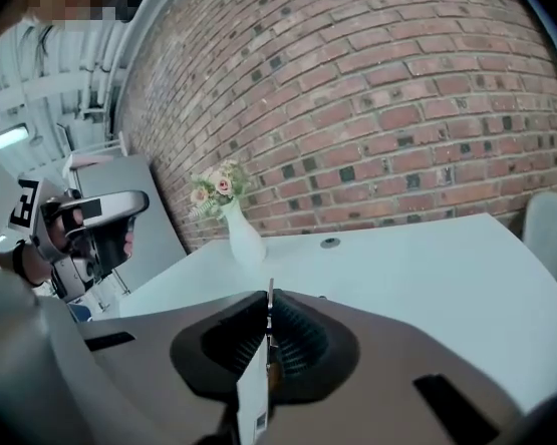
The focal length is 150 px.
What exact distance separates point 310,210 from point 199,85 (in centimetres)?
76.4

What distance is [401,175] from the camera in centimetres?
35.2

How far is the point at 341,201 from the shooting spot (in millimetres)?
467

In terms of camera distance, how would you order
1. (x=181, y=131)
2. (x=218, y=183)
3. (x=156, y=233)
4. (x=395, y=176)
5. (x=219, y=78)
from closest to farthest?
(x=218, y=183) → (x=395, y=176) → (x=219, y=78) → (x=181, y=131) → (x=156, y=233)

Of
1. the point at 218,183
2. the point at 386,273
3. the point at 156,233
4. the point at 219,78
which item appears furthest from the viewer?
the point at 156,233

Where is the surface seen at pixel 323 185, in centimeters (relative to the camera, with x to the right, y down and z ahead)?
(14.6, -11.7, 47.2)

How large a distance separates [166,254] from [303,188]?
1089mm

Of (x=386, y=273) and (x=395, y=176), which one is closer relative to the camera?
(x=386, y=273)

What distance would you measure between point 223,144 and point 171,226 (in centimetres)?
82.7

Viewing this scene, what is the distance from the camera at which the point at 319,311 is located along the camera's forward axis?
0.250 ft

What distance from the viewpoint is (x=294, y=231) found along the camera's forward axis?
1.970 ft

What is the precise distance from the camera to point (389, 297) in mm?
226

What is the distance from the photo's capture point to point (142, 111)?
78.6cm

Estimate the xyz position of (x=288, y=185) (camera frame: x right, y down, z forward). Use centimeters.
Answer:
(3.7, -13.0, 52.9)

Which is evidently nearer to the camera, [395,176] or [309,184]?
[395,176]

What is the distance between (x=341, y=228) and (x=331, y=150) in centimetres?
25.4

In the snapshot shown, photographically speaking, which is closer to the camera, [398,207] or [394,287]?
[394,287]

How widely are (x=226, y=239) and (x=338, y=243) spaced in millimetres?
635

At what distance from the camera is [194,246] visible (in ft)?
3.665

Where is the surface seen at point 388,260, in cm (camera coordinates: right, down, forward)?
(25.1, 8.7, 30.3)

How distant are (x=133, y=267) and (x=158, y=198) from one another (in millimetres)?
528

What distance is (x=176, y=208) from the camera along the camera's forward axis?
102.7 cm

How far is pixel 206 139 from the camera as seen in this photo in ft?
1.998
